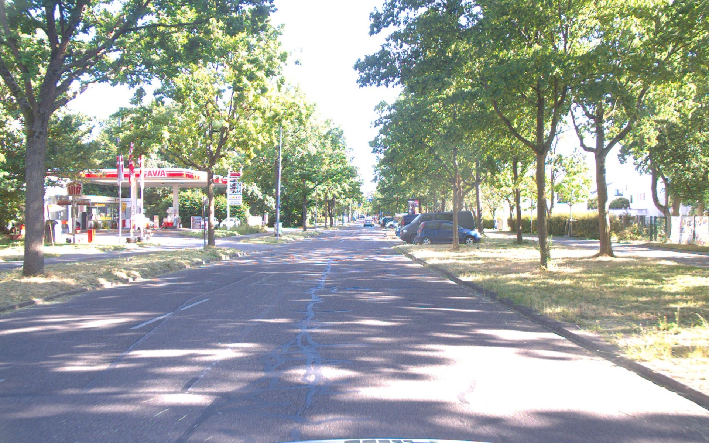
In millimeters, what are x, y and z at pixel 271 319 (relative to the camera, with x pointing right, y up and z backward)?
(-1367, -1480, -9150)

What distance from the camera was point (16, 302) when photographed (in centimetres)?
1203

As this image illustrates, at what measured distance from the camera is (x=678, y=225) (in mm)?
31773

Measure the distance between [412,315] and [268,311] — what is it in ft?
7.92

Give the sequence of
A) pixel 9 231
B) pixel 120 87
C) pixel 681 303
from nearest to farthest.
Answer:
pixel 681 303
pixel 120 87
pixel 9 231

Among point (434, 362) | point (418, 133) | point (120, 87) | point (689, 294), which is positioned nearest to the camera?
point (434, 362)

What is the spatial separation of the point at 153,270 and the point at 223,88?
1140 cm

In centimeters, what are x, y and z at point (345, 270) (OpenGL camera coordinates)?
(-45, -155, -1836)

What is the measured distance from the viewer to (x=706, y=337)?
24.7 feet

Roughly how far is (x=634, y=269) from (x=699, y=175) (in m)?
16.8

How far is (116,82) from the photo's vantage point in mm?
18792

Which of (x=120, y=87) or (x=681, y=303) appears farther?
(x=120, y=87)

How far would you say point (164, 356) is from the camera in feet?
22.3

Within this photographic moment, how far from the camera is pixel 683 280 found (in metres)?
14.7

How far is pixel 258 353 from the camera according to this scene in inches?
268

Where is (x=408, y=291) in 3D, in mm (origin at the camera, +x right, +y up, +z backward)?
(1054, -1538, -13113)

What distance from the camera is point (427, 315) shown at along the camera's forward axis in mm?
9712

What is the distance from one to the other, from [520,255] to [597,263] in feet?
15.0

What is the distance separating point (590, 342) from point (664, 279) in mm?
8490

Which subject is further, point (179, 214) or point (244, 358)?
point (179, 214)

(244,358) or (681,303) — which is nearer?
(244,358)

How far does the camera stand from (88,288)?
582 inches

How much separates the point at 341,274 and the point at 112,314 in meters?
7.73
